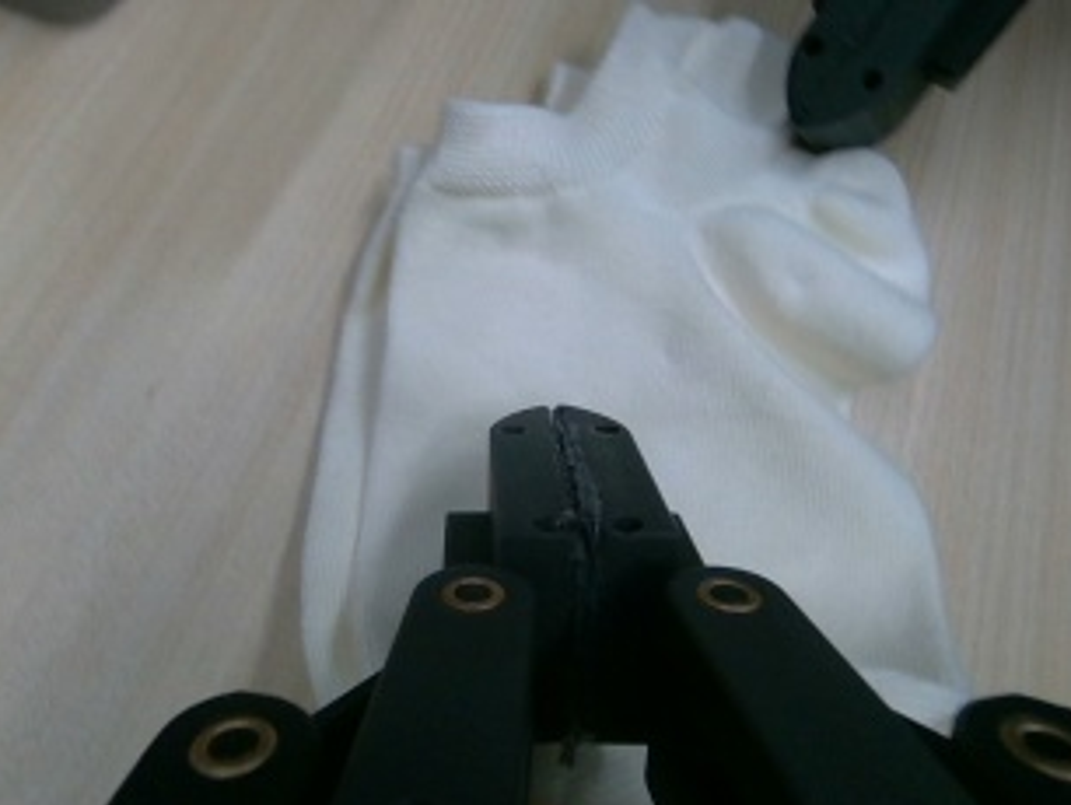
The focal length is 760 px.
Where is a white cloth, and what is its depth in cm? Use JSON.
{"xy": [638, 267], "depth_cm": 11.1}
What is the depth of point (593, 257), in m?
0.112
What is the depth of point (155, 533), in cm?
11.4
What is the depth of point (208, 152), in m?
0.139
